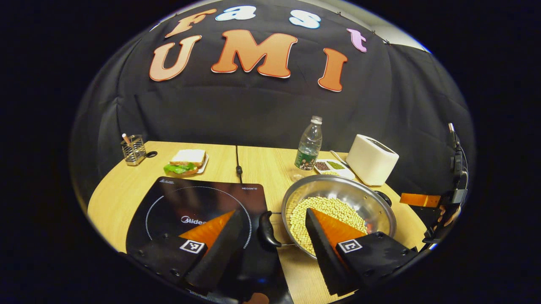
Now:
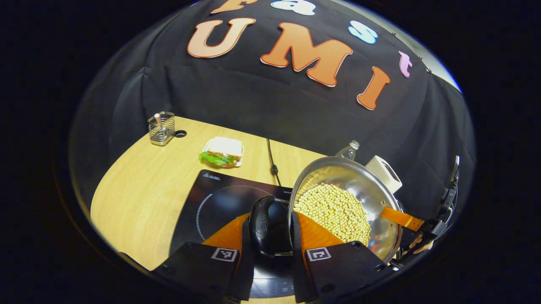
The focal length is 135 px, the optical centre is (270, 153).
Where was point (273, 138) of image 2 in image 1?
[242, 144]
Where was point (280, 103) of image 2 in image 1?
[239, 107]
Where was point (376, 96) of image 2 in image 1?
[338, 76]
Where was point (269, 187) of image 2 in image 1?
[227, 185]
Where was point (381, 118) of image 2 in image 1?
[353, 97]
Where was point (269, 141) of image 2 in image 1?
[237, 147]
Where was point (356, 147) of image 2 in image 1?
[318, 121]
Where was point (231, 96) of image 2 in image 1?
[193, 110]
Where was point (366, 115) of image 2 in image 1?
[334, 98]
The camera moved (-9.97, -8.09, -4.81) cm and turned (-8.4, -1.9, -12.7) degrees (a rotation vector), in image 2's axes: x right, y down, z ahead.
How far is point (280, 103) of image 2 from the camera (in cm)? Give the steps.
In image 1: (239, 107)
Lens distortion: too large to triangulate
Estimated depth ≈ 56.7 cm
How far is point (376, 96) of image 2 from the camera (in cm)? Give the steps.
In image 1: (338, 76)
Lens distortion: too large to triangulate
Estimated depth ≈ 47.6 cm
